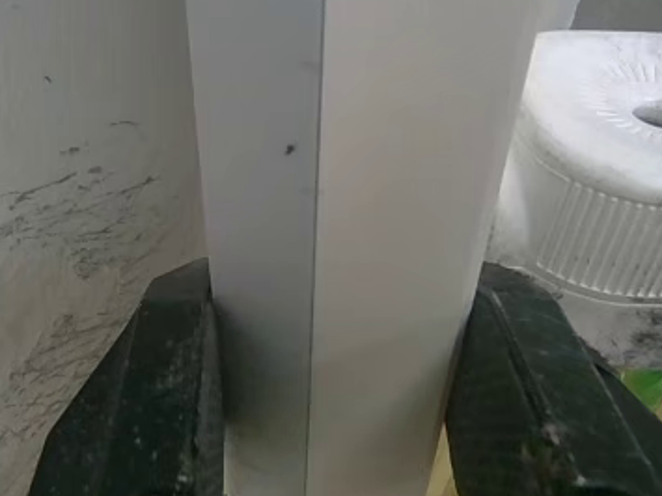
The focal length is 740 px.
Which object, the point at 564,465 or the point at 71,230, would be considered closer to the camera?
the point at 564,465

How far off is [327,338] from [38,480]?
31mm

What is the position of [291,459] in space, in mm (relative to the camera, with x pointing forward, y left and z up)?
(89, 5, -26)

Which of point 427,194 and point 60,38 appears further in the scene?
point 60,38

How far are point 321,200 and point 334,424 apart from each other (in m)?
0.030

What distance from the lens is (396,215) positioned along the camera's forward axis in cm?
6.9

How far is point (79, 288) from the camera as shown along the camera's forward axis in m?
0.142

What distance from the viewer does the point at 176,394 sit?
0.067m

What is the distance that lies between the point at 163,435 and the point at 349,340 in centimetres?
2.2

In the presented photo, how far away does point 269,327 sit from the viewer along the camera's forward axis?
3.03 inches

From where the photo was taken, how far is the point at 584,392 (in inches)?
2.68

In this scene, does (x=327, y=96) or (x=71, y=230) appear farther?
(x=71, y=230)

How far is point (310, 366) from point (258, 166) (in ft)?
0.077

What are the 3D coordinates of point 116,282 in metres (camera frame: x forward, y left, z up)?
(0.154, 0.046, -0.007)

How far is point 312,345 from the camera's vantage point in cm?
7.7

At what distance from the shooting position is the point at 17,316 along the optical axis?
0.418 feet

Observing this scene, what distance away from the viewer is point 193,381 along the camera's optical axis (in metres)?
0.069

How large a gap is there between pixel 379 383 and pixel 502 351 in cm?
1.5

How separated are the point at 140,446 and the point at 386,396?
30 millimetres

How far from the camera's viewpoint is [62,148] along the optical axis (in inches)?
4.75

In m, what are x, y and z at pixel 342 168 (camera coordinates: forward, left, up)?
(0.066, -0.001, 0.007)
